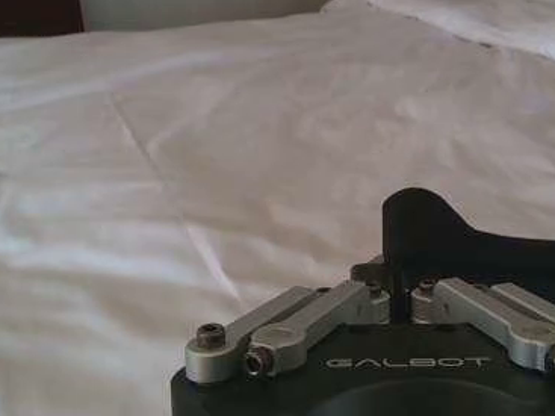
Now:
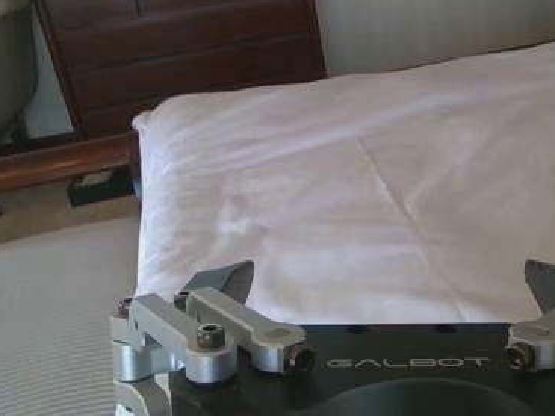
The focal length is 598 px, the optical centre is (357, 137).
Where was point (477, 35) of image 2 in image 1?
[245, 3]
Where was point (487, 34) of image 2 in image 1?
[256, 2]
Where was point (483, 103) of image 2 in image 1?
[230, 63]
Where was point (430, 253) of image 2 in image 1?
[165, 187]
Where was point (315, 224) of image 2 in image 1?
[57, 168]
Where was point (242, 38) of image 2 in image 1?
out of view
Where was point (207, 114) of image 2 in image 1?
out of view
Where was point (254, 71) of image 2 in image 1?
out of view
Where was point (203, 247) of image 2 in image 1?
out of view
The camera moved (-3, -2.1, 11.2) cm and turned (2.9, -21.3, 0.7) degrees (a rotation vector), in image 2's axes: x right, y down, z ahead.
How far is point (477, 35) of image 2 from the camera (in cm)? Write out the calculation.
Match in image 1: (245, 3)
Lens distortion: small
With the camera's turn undone = (245, 3) rotated by (-2.9, 21.3, -0.7) degrees = (469, 35)
Shift in x = 469 - 477 = -8 px, too small to triangulate
Estimated depth: about 340.8 cm
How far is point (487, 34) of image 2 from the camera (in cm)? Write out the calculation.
Match in image 1: (256, 2)
Lens distortion: small
With the camera's turn undone = (256, 2) rotated by (-2.9, 21.3, -0.7) degrees = (479, 33)
Shift in x = 479 - 487 = -8 px, too small to triangulate
Estimated depth: about 342.0 cm
